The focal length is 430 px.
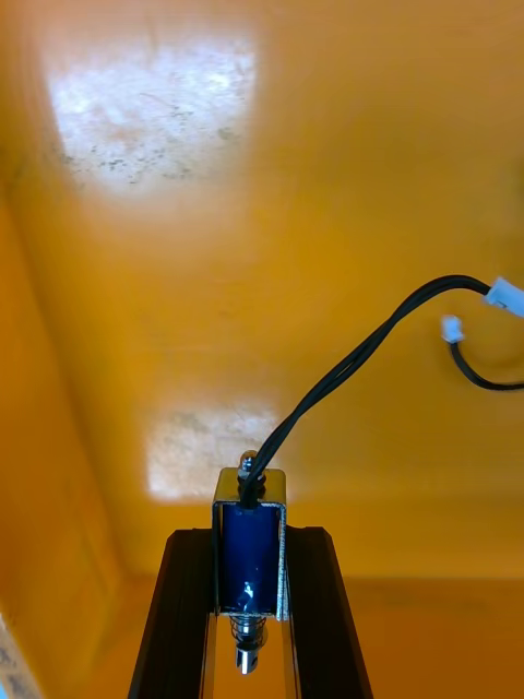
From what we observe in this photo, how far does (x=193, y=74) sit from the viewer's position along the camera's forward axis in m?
0.13

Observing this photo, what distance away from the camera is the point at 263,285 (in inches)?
6.29

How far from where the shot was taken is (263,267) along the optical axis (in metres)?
0.16

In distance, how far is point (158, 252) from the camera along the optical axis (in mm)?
158

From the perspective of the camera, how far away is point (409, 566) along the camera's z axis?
0.21 metres

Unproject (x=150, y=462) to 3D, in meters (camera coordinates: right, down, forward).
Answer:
(-0.047, 0.057, 0.199)

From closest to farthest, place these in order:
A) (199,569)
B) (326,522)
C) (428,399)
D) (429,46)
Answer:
(199,569) → (429,46) → (428,399) → (326,522)

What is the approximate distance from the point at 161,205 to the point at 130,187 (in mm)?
12

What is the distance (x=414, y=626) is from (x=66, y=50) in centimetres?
27.1

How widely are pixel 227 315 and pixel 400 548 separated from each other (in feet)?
0.47

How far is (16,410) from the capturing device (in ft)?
0.53

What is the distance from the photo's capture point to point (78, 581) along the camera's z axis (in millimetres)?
191

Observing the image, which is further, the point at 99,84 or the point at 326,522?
the point at 326,522

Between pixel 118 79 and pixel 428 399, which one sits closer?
pixel 118 79

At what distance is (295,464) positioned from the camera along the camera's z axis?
192 millimetres

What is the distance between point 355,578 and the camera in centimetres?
21.6

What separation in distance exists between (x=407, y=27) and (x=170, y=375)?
14.3 cm

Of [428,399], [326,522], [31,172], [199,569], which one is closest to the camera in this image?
[199,569]

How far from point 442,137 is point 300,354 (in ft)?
0.29

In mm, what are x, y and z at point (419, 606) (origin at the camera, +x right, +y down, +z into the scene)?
(82, 130, 206)

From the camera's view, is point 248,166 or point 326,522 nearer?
point 248,166

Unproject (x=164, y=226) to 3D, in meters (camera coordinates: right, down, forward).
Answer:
(-0.031, -0.040, 0.154)

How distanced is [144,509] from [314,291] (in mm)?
138
